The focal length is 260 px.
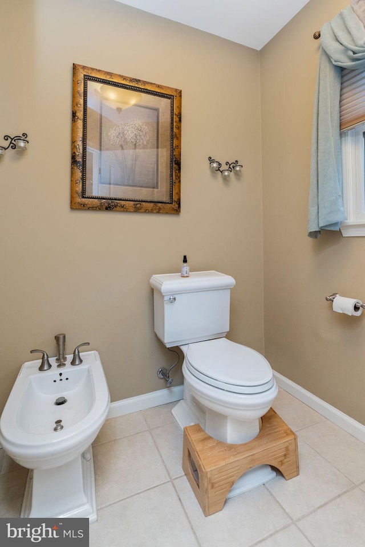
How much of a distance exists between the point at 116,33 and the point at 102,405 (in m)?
2.00

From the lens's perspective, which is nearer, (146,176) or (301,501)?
(301,501)

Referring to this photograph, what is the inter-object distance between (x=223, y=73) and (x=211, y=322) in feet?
5.67

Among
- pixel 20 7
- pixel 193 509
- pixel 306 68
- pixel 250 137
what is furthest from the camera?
pixel 250 137

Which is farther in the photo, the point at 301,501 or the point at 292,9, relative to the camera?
the point at 292,9

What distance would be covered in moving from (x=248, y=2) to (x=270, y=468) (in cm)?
257

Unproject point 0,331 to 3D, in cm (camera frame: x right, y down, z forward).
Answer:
(-95, 30, 134)

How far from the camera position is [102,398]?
1.02 m

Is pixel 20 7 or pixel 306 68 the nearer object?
pixel 20 7

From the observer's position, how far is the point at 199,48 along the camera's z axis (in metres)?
1.73

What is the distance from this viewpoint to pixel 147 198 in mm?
1588

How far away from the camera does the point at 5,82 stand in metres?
1.30

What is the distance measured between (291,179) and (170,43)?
117 cm

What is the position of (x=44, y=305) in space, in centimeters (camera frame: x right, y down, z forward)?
(-76, 18, 142)

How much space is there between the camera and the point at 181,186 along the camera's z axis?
1688mm

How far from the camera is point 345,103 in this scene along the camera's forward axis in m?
1.32

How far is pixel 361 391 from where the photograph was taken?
136 cm

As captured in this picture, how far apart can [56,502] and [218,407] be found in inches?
28.0

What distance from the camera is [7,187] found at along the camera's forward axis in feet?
4.32

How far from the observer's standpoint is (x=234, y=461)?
1.05m

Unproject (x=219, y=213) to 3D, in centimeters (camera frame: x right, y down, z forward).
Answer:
(27, -42, 183)

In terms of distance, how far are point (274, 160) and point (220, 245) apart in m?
0.72

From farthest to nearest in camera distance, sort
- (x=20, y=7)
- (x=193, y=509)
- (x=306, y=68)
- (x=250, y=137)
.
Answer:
(x=250, y=137) > (x=306, y=68) > (x=20, y=7) > (x=193, y=509)
